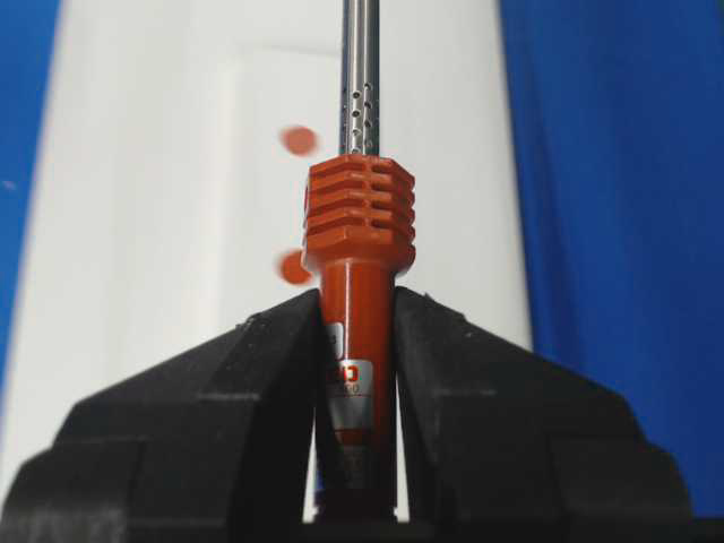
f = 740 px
Input: the spot at pixel (514, 456) further from lens than the spot at pixel (674, 113)
Return a boolean.
Output: false
Input: Measured from the camera, is the spot at pixel (498, 260) farther than the spot at pixel (610, 453)? Return a boolean.
Output: true
Input: is the spot at pixel (46, 316) behind the spot at pixel (502, 229) depth-wise
Return a boolean.
Output: false
Input: Between the spot at pixel (514, 456) and the spot at pixel (498, 260), what's the distance?
Output: 290 mm
Input: I need to know: is the spot at pixel (94, 229) over 400 mm from the camera? Return a boolean.
Output: false
